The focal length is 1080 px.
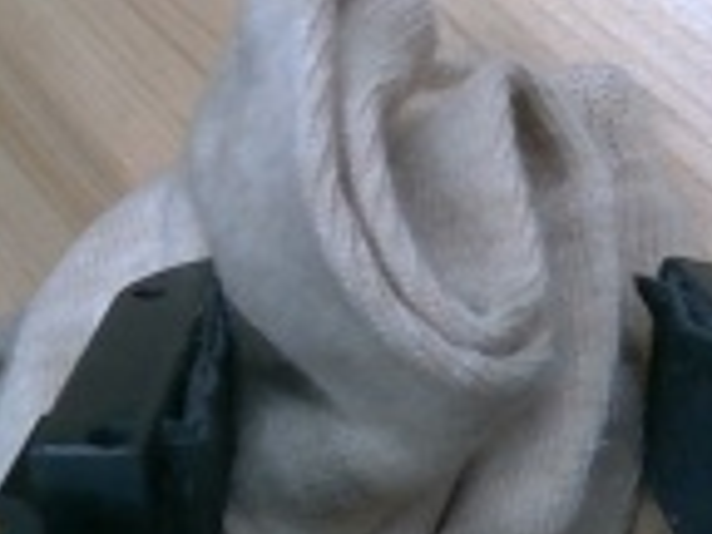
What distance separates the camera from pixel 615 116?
0.391ft

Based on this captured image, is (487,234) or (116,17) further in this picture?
(116,17)

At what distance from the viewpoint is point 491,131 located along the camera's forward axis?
0.291 ft

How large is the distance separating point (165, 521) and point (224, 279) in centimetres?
2.3

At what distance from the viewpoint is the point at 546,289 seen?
8.4 centimetres

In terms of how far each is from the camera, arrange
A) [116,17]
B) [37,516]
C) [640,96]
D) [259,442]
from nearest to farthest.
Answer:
[37,516], [259,442], [640,96], [116,17]

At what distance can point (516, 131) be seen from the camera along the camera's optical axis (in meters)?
0.097

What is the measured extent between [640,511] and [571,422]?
0.048ft

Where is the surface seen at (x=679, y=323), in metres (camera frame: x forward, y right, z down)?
(0.085, 0.026, 0.005)

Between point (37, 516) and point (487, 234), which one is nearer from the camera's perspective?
point (37, 516)

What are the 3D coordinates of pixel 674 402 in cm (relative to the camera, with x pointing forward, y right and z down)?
(8.7, 2.6, 1.1)

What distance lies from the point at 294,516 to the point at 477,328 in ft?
0.070

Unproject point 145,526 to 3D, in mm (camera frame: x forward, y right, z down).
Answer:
(64, -13, 16)

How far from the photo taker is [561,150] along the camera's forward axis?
0.317 ft

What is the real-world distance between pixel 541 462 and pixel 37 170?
9.4cm

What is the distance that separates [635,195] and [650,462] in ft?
0.101

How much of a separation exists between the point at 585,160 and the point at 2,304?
0.281 ft

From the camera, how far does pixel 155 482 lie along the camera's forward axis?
66 millimetres

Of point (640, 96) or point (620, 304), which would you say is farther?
point (640, 96)

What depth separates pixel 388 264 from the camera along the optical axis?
0.261 ft

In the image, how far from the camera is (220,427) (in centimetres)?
7.7

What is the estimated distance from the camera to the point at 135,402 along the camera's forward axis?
68 millimetres

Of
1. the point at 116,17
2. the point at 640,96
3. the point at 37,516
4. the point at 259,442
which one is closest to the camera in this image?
the point at 37,516
